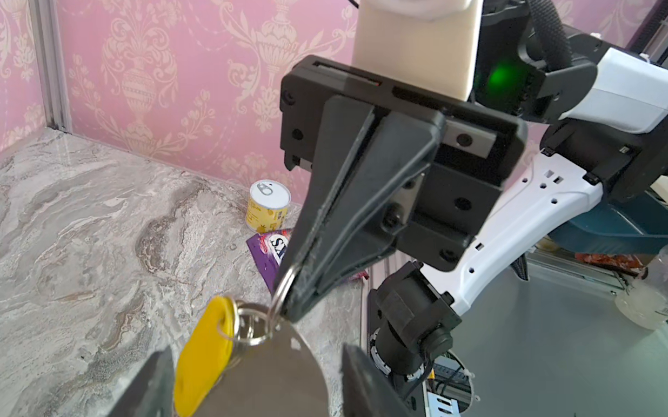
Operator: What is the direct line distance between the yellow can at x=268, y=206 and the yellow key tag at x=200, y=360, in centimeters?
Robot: Around 51.5 centimeters.
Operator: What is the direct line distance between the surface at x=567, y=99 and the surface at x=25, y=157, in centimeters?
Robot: Around 82.0 centimeters.
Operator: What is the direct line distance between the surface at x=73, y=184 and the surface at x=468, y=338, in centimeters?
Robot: Around 71.2 centimeters.
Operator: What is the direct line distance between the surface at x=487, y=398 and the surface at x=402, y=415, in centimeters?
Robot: Around 56.0 centimeters.
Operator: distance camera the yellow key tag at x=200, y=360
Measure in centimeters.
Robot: Depth: 11.5 centimeters.
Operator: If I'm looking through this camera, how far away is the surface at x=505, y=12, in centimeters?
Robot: Depth: 20.3 centimeters.
